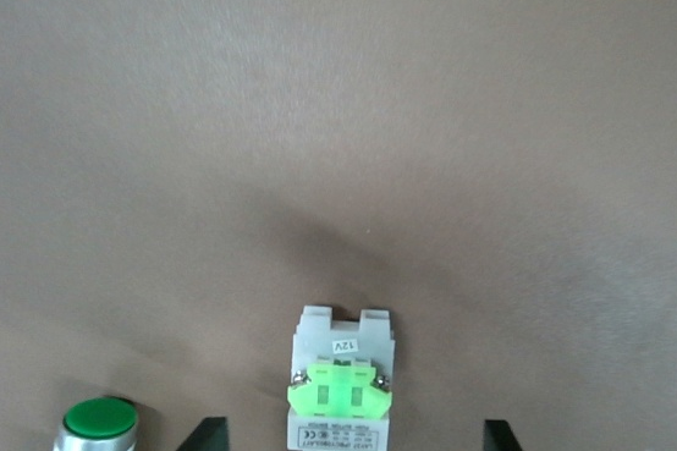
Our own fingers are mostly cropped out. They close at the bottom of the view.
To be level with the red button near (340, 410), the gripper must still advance 0.9 cm.
